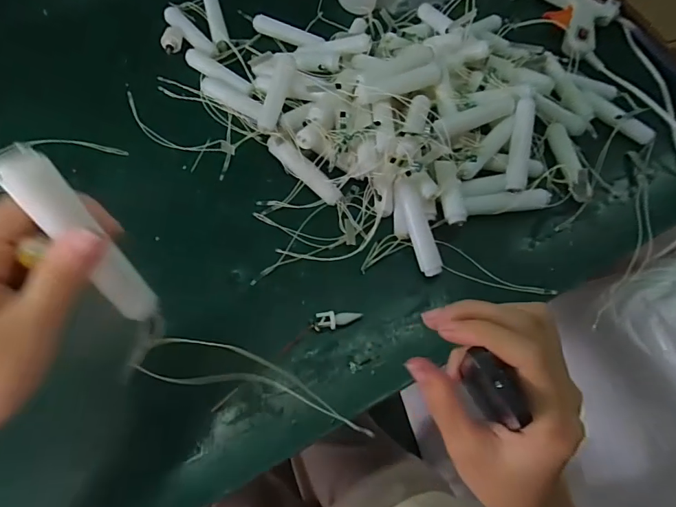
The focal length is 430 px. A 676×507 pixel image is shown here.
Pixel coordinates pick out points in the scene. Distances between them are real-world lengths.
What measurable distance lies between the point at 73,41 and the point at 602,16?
623 millimetres

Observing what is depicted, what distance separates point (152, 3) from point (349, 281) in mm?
443

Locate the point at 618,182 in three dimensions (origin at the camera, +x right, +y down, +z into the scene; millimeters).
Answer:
(282, -71, 440)

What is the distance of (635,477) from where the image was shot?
0.47 meters

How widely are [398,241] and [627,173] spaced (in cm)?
25.5

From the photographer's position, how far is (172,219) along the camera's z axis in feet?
1.33

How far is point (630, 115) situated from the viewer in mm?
454

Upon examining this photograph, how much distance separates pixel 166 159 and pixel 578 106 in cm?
42.3

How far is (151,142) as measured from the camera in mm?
438

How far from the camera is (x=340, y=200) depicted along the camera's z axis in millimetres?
404

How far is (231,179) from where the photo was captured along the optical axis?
42.7 centimetres

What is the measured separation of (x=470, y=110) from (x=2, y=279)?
38.2 cm

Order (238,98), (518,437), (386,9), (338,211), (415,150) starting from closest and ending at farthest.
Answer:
(518,437)
(415,150)
(338,211)
(238,98)
(386,9)

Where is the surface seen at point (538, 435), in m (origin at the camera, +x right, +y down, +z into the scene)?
(0.088, 0.080, 0.192)

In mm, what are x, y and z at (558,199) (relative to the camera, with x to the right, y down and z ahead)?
(206, -50, 410)

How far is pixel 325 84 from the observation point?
1.313 ft

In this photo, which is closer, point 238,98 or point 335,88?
point 335,88

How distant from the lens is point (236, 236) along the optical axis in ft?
1.32

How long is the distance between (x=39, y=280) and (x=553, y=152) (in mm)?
432

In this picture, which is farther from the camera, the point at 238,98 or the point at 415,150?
the point at 238,98

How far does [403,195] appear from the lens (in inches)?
14.87

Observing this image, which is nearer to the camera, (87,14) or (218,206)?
(218,206)

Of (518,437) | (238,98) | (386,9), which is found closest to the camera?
(518,437)
